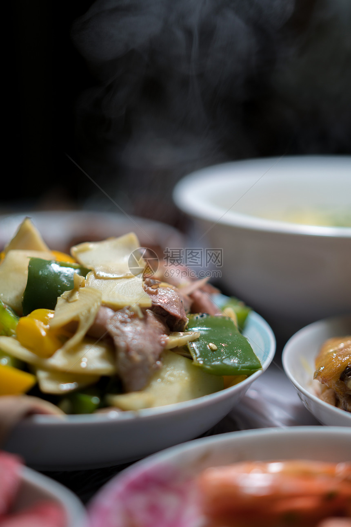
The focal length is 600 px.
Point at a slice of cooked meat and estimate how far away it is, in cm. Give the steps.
Location: (137, 346)
Edge pixels: (136, 314), (137, 390)
Apparent size = sqrt((137 - 136)**2 + (390 - 314)**2) = 76 px
Physical size ~ 5.1 cm
Distance = focal length * physical size / apparent size = 600 * 5.1 / 76 = 40.3 cm
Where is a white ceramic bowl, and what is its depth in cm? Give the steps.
Location: (132, 426)
Edge pixels: (27, 462), (271, 361)
Apparent size = sqrt((271 - 27)**2 + (462 - 361)**2) = 264 px
Physical size ~ 16.2 cm
Distance = focal length * physical size / apparent size = 600 * 16.2 / 264 = 36.8 cm
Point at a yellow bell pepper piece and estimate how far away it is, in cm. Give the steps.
Location: (38, 333)
Edge pixels: (27, 315), (52, 355)
Apparent size = sqrt((52 - 27)**2 + (355 - 315)**2) = 47 px
Physical size ~ 3.1 cm
Distance = focal length * physical size / apparent size = 600 * 3.1 / 47 = 39.6 cm
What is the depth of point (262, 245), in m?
0.567
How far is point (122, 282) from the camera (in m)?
0.448
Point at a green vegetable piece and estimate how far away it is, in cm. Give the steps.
Location: (221, 346)
Edge pixels: (188, 315), (254, 372)
Apparent size = sqrt((254 - 188)**2 + (372 - 315)**2) = 87 px
Physical size ~ 6.2 cm
Distance = focal length * physical size / apparent size = 600 * 6.2 / 87 = 42.8 cm
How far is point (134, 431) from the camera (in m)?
0.366
